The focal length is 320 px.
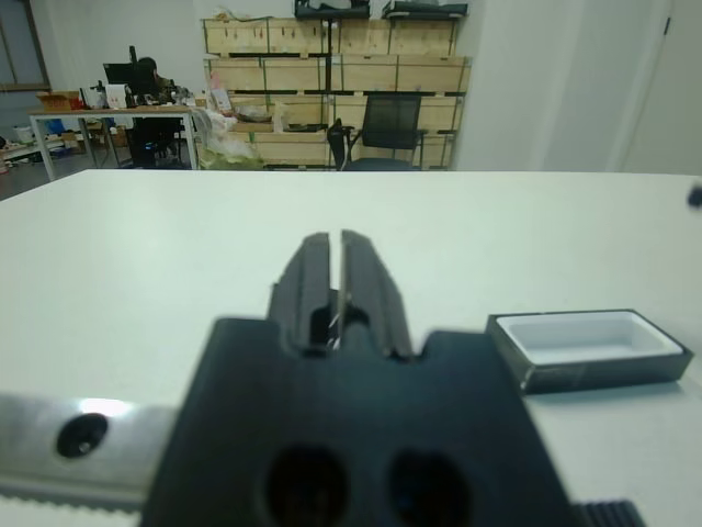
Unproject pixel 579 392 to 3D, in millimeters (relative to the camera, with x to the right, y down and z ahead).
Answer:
(144, 74, 187)

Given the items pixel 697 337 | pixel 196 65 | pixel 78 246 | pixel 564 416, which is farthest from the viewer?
pixel 196 65

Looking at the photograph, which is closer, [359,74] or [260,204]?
[260,204]

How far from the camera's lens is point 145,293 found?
0.283 meters

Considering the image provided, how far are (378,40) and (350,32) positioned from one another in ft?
0.722

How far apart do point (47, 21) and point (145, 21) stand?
1235mm

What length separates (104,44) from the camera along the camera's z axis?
3.356 m

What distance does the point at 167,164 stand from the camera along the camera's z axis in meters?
3.246

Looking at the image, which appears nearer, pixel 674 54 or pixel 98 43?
pixel 674 54

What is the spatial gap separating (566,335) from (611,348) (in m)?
0.034

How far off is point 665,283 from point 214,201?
557mm

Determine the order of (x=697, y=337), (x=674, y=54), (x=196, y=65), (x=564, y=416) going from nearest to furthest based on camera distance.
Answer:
(x=564, y=416)
(x=697, y=337)
(x=674, y=54)
(x=196, y=65)

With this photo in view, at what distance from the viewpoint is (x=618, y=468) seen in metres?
0.148

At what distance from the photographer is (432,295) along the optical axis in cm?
27.8

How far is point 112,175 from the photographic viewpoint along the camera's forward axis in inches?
26.22

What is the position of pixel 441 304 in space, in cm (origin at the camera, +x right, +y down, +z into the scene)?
(9.0, 3.3, 26.7)

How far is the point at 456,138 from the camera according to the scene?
2.469m

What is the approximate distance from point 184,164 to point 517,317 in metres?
3.500

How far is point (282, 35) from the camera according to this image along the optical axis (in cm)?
248.1

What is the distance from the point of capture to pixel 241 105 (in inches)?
107.48

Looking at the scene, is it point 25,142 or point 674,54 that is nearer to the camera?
point 674,54

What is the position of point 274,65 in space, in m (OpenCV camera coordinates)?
(-0.453, -1.583, 2.563)

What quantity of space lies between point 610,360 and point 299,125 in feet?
9.342
